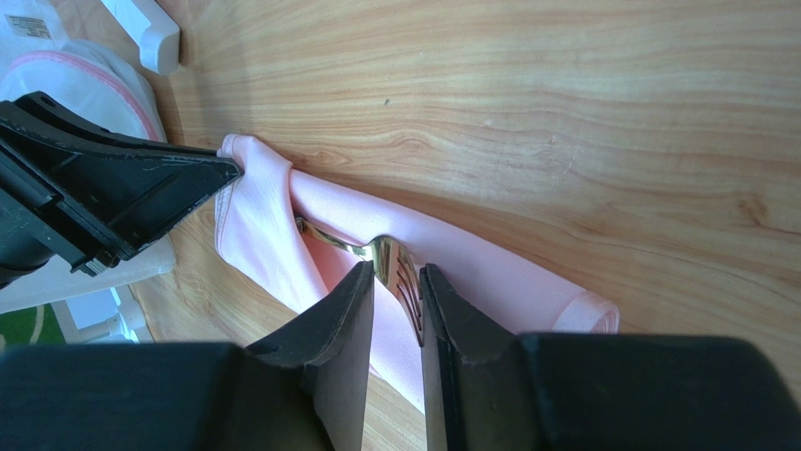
How far is the fingertip position from the yellowish fork seen at 390,254?
16 mm.
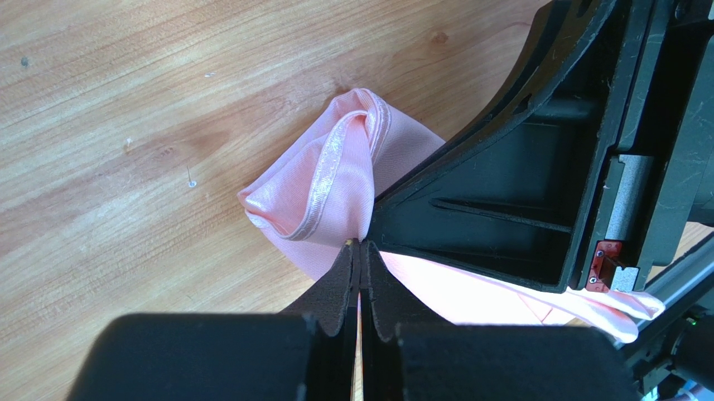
How far is the fingertip position from the cloth seen at 323,180?
34 mm.
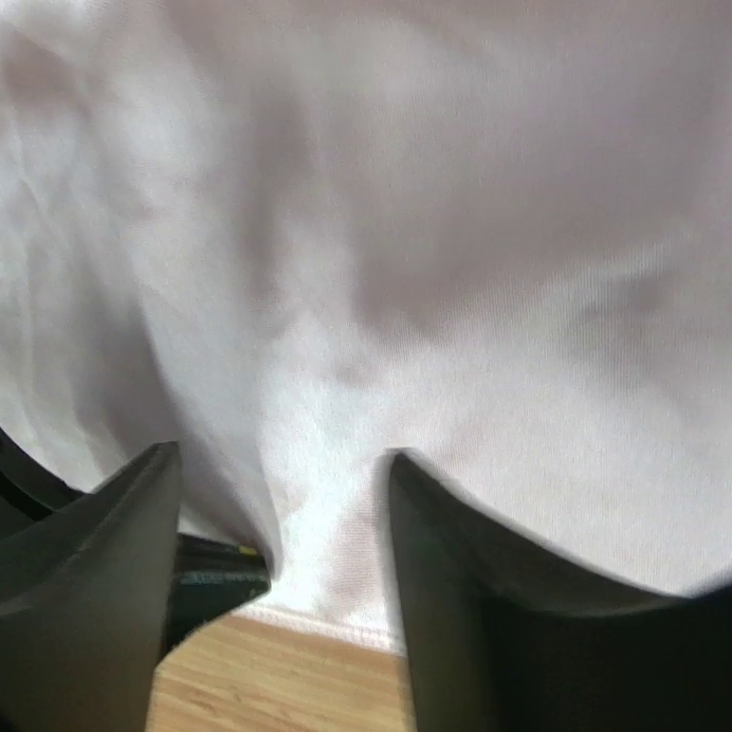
How far is the fingertip position from the napkin seen at 504,239?
73 mm.
